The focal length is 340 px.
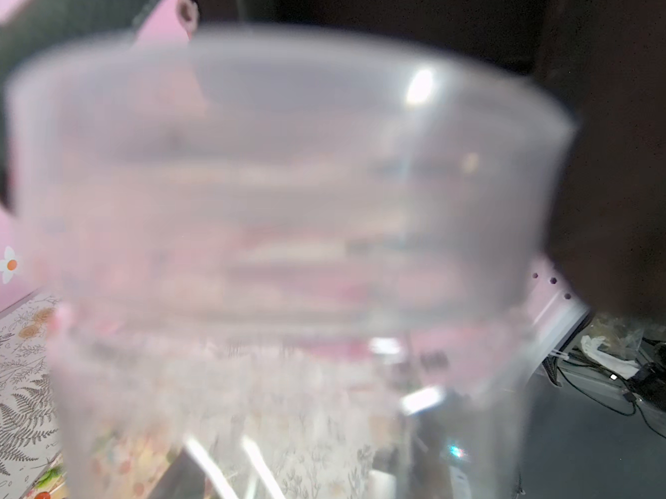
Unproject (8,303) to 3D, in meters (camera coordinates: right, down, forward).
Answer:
(-0.581, 0.089, 0.523)

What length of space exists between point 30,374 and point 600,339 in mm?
1112

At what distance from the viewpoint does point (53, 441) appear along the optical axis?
1.239 ft

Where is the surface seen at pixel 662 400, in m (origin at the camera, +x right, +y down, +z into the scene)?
(0.620, 0.273, 0.709)

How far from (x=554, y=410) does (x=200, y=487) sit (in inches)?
24.22

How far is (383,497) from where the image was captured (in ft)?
1.210

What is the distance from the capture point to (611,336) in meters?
0.824

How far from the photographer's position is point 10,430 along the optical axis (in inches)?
14.69

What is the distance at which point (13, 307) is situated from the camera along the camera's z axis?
529 mm

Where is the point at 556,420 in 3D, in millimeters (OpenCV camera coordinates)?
(385, 283, 624)

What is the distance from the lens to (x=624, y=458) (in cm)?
59.2

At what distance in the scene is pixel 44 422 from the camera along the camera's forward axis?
1.292 feet

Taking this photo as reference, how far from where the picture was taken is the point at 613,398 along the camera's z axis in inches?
27.76

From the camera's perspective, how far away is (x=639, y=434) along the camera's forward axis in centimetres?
64.6
